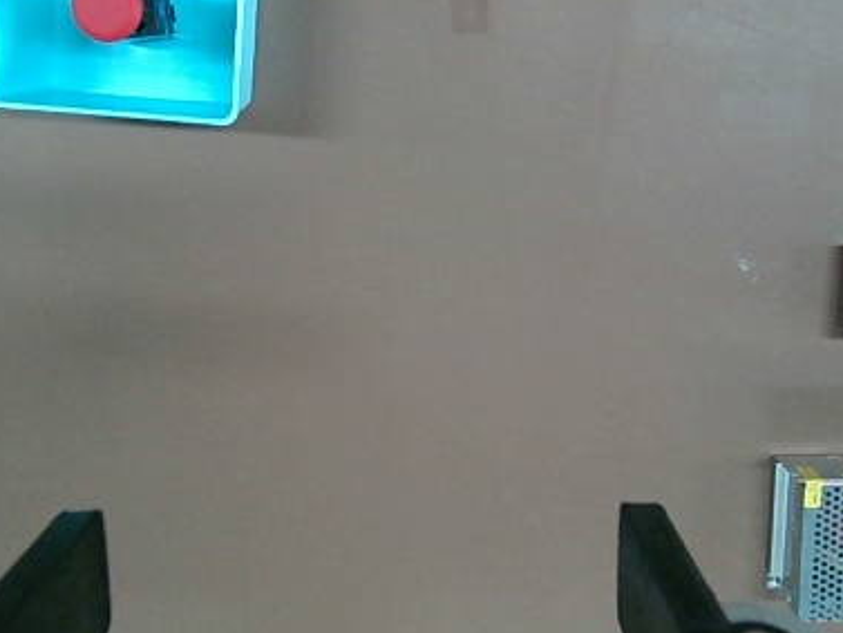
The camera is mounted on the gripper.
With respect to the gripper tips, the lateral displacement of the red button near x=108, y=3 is 160 millimeters to the left.
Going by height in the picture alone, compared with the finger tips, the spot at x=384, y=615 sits lower.
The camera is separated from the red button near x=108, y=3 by 467 millimeters.
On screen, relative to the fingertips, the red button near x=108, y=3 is higher.
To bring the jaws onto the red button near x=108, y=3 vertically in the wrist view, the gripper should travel 141 millimeters up.
